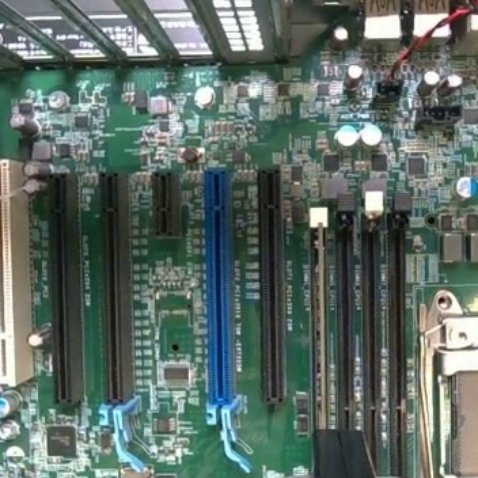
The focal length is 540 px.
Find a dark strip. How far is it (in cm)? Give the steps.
Location: (63, 188)
Edge pixels: (63, 174), (67, 402)
Apparent size = √((67 - 63)² + (402 - 174)²) = 228 px
Actual size ≈ 8.8 cm
Distance = focal length × actual size / apparent size = 540 × 8.8 / 228 = 20.8 cm
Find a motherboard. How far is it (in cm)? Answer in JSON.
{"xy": [211, 265], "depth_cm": 20.5}
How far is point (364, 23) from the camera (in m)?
0.198
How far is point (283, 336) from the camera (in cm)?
21.2
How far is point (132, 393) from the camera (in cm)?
21.3
